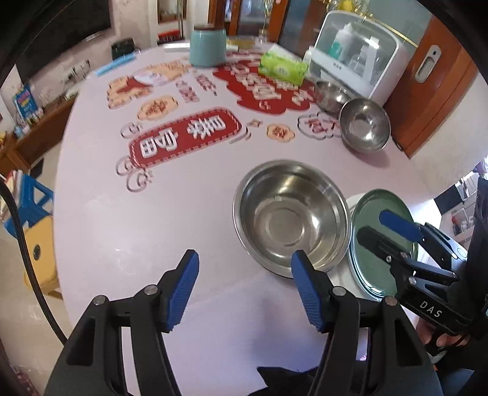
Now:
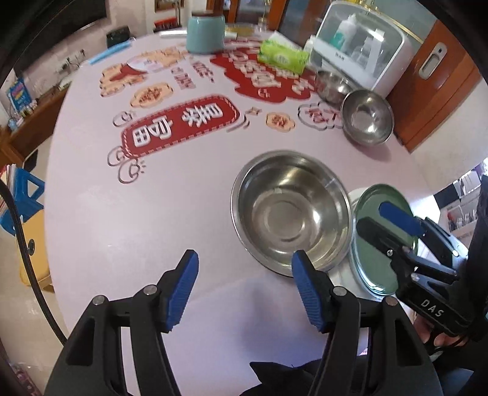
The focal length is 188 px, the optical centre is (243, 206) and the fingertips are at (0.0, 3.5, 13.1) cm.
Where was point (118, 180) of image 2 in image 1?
[127, 188]
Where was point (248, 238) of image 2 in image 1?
[250, 242]
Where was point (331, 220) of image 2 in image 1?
[330, 224]
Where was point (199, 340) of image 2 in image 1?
[203, 343]
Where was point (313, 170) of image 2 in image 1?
[310, 177]
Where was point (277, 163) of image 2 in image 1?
[275, 172]
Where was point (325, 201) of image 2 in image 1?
[322, 206]
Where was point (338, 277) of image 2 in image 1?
[337, 279]
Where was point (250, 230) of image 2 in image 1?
[252, 235]
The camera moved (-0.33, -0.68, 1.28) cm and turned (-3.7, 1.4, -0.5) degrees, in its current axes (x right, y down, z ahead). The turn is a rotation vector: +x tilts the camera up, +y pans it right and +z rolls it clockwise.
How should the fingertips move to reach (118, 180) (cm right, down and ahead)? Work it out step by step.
Match in image 1: (127, 188)
Lens distortion: too large to triangulate
Depth ~ 22.7 cm
Right of the camera ~ -18.0 cm
Down from the camera ~ -3.9 cm
Offset = (right, down, depth) - fingertips = (-18.0, -3.9, 22.7) - (0.0, 3.5, 13.1) = (-18.0, -7.4, 9.6) cm
Would the fingertips close on that exact spot? no
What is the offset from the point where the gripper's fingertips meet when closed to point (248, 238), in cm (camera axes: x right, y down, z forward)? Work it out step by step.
Match in image 1: (250, 242)
Lens distortion: small
Corrected for the turn = (250, 242) rotated by (3.7, -1.4, 0.5) degrees = (245, 230)
Disparity in y = 230 - 238 = -8 px, too small to triangulate
Depth ~ 17.6 cm
Right of the camera = (x - centre x) * depth / focal length = (248 - 243) * 17.6 / 188 = 0.5 cm
Down from the camera = (y - centre y) * depth / focal length = (238 - 206) * 17.6 / 188 = 3.0 cm
Offset = (right, down, depth) - fingertips = (0.5, 3.0, 17.6) - (0.0, 3.5, 13.1) = (0.5, -0.5, 4.5) cm
Would the fingertips close on that exact spot? no
